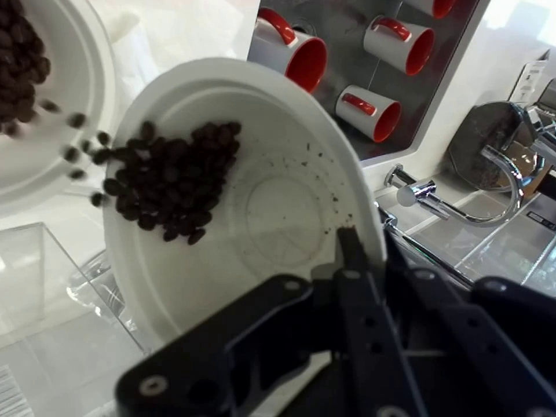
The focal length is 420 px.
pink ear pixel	No pink ear in view.
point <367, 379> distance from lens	7.7 centimeters.
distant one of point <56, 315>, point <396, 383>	Point <56, 315>.
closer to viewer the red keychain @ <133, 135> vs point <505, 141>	Not in frame.
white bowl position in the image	<283, 173>
